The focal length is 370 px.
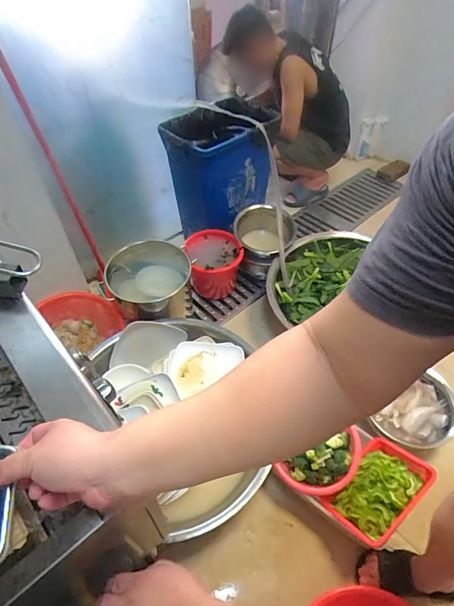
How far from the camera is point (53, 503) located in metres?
0.36

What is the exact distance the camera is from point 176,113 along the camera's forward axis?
156.5 cm

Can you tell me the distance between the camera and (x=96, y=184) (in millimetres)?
1509

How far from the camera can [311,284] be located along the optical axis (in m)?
1.43

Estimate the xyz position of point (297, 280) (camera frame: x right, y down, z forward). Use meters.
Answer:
(0.284, -0.089, 1.483)

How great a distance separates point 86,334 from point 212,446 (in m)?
1.25

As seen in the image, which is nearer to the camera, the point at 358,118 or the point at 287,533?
the point at 287,533

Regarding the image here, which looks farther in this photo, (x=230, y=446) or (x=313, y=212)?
(x=313, y=212)

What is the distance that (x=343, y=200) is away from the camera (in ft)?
7.24

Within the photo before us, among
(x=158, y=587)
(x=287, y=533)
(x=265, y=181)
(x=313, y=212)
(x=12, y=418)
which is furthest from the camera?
(x=313, y=212)

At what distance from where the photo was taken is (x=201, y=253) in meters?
1.51

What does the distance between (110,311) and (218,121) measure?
912 millimetres

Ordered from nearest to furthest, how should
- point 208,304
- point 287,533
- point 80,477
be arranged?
point 80,477
point 287,533
point 208,304

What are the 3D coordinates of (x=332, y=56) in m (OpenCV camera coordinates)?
(0.531, -1.242, 1.857)

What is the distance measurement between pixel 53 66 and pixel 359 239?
1325mm

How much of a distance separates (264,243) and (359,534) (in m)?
1.22

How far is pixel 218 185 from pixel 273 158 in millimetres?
454

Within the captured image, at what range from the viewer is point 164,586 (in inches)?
16.67

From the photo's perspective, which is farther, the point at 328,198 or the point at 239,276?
the point at 328,198

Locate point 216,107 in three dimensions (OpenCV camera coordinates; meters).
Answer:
(-0.046, -0.824, 1.549)

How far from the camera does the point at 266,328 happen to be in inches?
61.70

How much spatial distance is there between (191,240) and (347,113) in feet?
4.46

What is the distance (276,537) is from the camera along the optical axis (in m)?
1.09
